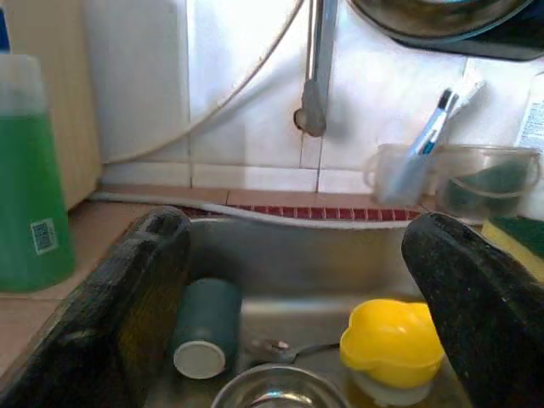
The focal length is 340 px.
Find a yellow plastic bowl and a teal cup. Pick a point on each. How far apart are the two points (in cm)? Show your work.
Yellow plastic bowl: at (389, 342), depth ~ 39.1 cm
Teal cup: at (205, 340), depth ~ 35.6 cm
Gap across the image ~ 20.5 cm
Depth gap = 39.1 - 35.6 = 3.5 cm
Straight-line distance = sqrt(gap across the image**2 + depth gap**2) = sqrt(20.5**2 + 3.5**2) = 20.8 cm
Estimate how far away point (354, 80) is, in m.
0.47
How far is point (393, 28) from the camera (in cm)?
42.5
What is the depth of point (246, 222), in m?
0.44
